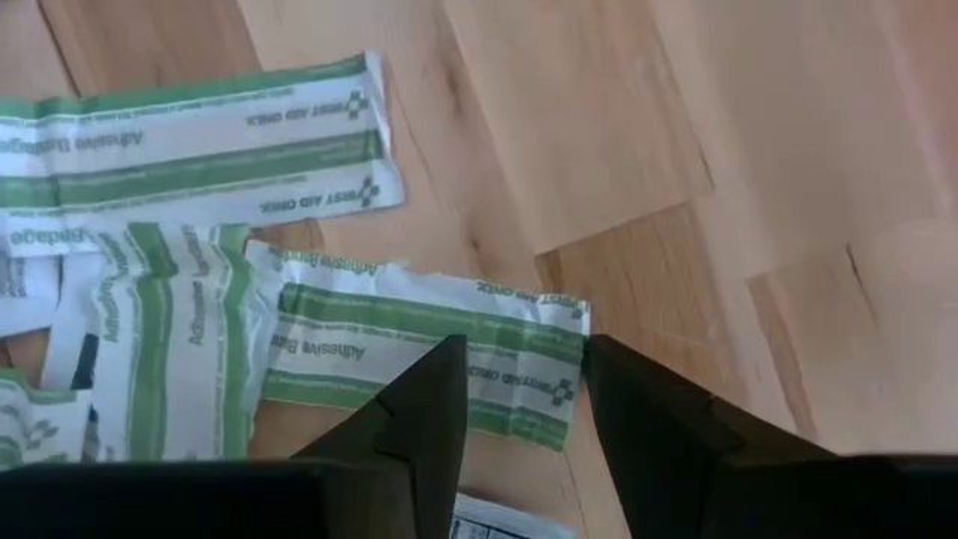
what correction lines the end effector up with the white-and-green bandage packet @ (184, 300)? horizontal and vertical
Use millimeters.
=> The alignment correction needed for the white-and-green bandage packet @ (184, 300) in the gripper's frame is 79 millimetres left and 11 millimetres up.
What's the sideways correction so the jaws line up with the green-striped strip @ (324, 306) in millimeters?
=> Centering the tool tip on the green-striped strip @ (324, 306) calls for a sideways translation of 48 millimetres left.
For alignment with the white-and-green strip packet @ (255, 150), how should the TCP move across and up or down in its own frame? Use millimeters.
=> In the gripper frame, pointing the fingers straight at the white-and-green strip packet @ (255, 150) calls for a shift of 64 millimetres left and 43 millimetres up.
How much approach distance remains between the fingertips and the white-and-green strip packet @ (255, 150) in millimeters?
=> Only counting the approach direction, the white-and-green strip packet @ (255, 150) is forward of the fingertip plane by 16 millimetres.
